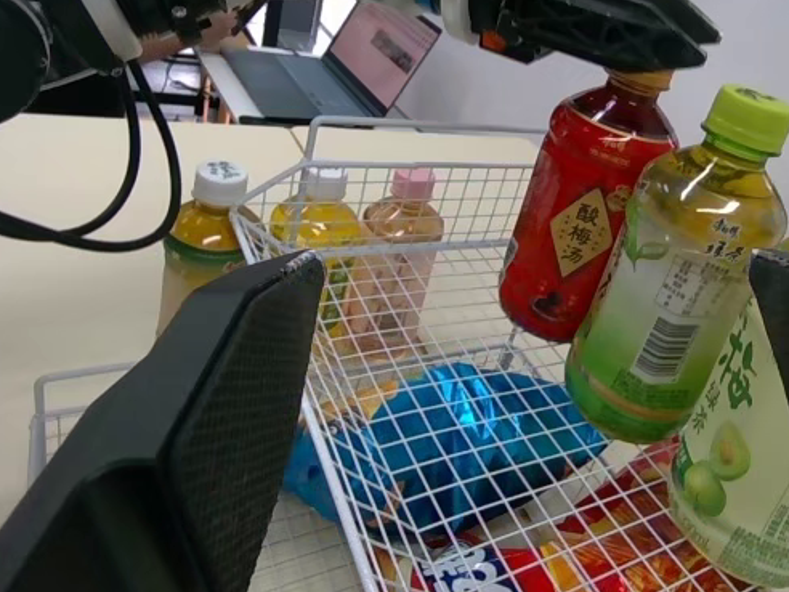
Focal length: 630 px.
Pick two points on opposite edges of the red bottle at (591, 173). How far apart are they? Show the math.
Real size ~ 13.7 cm
Edge pixels: (512, 319), (646, 73)
Apparent size = sqrt((646 - 512)**2 + (319 - 73)**2) = 280 px
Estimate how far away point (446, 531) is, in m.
0.286
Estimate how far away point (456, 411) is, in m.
0.302
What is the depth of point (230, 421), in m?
0.066
